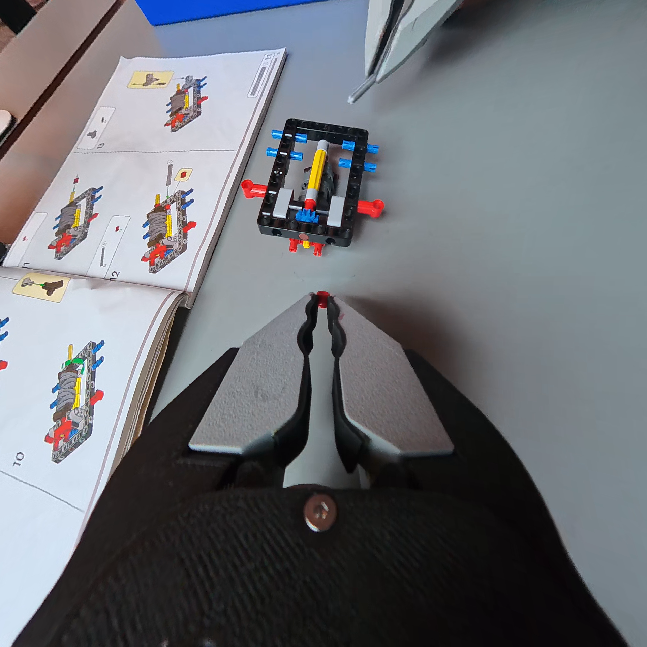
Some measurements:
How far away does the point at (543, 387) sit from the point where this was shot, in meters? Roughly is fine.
~0.13 m
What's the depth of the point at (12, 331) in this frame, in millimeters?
~190 mm
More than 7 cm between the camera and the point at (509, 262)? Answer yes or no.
yes
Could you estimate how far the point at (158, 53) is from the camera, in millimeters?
~310 mm
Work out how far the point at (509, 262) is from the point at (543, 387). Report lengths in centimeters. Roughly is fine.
~7 cm
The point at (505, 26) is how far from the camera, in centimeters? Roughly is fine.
~22 cm
